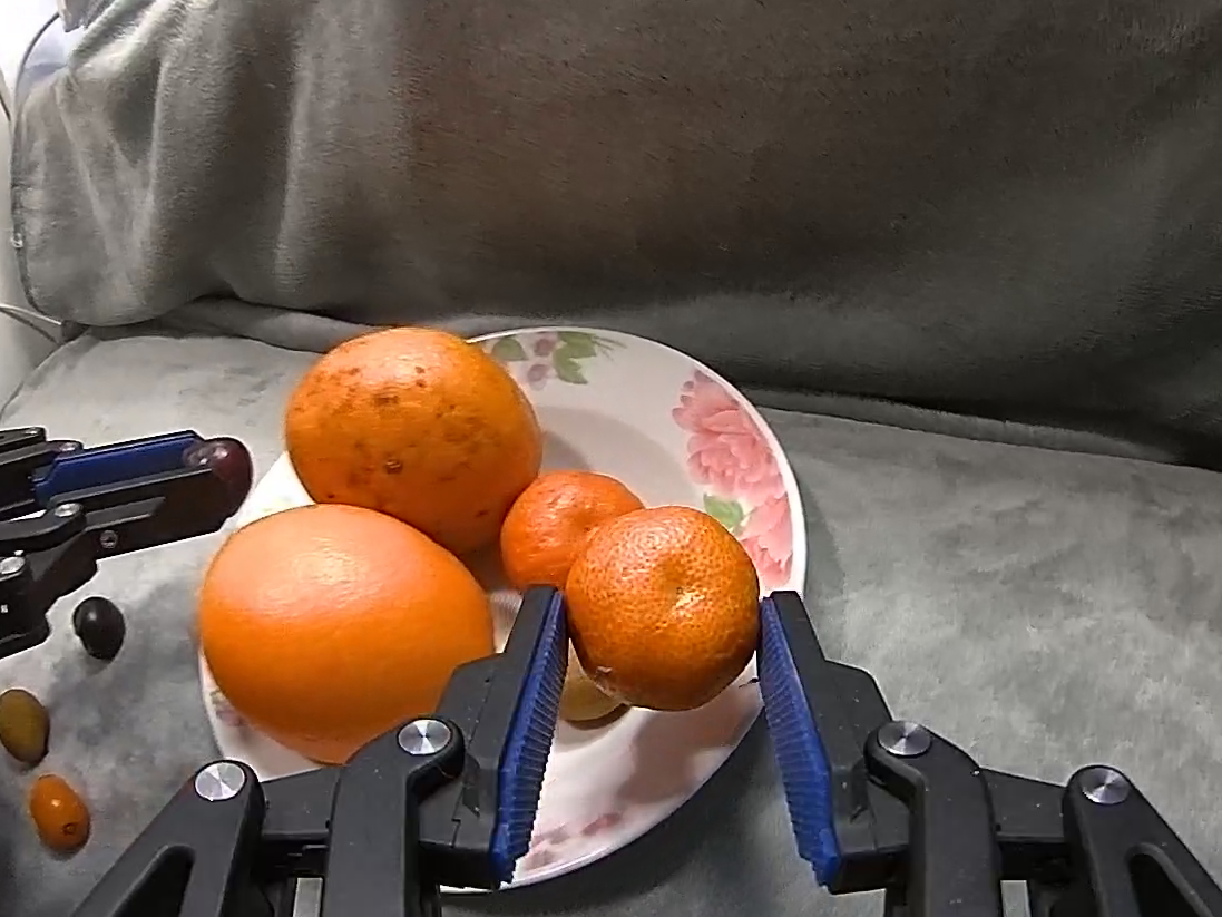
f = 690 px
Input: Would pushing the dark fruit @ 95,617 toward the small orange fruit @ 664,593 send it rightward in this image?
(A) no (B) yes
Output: (B) yes
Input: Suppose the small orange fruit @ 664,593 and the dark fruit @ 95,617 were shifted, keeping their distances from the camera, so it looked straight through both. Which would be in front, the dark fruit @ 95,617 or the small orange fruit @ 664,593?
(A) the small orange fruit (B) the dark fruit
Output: (A) the small orange fruit
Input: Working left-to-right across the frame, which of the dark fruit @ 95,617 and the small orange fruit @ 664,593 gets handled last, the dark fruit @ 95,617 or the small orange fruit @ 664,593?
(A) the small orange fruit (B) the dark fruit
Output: (A) the small orange fruit
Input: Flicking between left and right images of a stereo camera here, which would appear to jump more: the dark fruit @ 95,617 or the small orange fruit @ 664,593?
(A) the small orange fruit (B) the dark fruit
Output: (A) the small orange fruit
